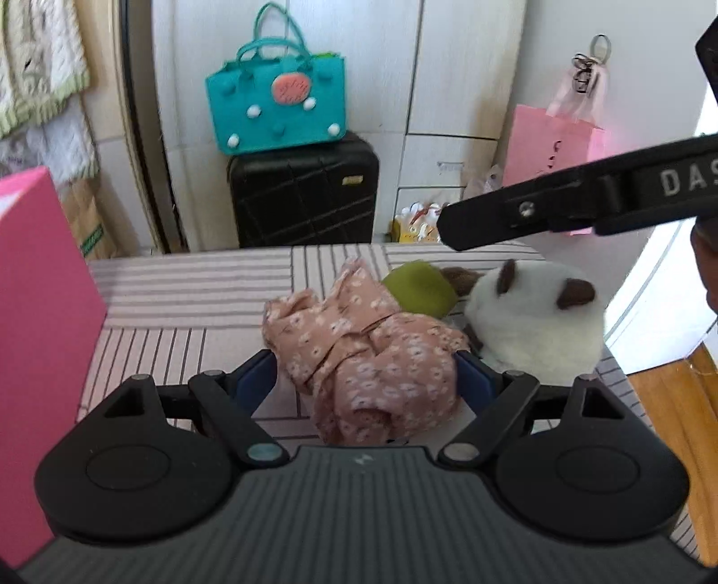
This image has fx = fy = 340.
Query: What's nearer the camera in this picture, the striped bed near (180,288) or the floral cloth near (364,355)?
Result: The floral cloth.
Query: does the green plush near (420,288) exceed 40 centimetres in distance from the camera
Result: No.
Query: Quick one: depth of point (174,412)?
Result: Around 7.9 centimetres.
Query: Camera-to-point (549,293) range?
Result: Around 14.0 centimetres.
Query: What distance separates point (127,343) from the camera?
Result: Around 17.0 centimetres.
